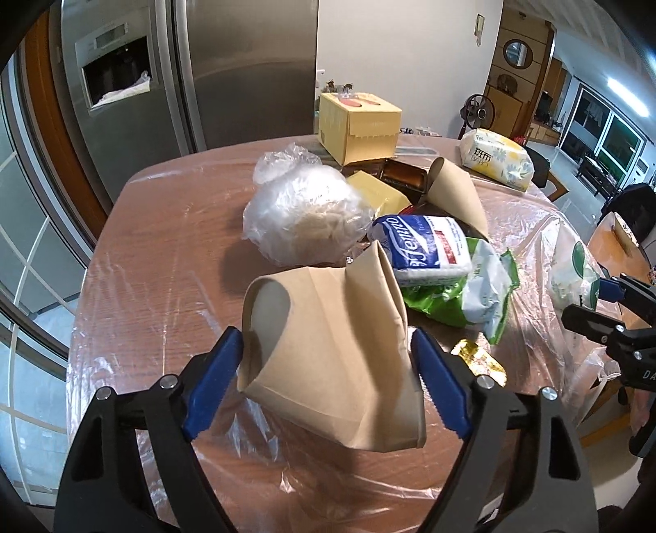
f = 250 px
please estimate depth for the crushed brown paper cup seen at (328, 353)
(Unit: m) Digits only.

0.093

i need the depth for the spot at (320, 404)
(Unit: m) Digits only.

0.085

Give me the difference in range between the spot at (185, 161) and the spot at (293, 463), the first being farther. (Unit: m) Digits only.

0.181

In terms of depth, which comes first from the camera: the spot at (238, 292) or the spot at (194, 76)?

spot at (238, 292)

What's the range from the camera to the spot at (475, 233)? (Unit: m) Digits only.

0.226

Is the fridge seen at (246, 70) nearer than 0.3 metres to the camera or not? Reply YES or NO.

NO

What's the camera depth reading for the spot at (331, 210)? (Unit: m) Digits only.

0.154

